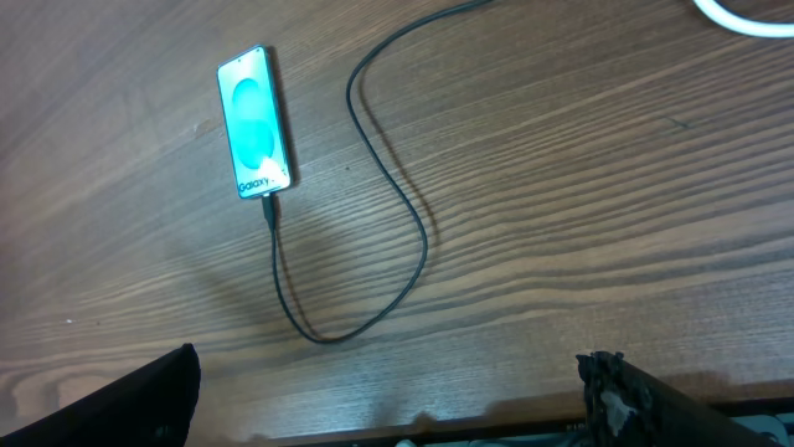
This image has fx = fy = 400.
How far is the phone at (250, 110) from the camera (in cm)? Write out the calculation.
Physical size ≈ 14.7 cm
Edges: (241, 55), (266, 194)
Size in pixels = √((266 - 241)² + (194 - 55)²) = 141 px
Distance = focal length × physical size / size in pixels = 400 × 14.7 / 141 = 41.7 cm
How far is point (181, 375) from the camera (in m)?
0.09
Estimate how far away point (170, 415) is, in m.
0.08
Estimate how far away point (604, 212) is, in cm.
29.2
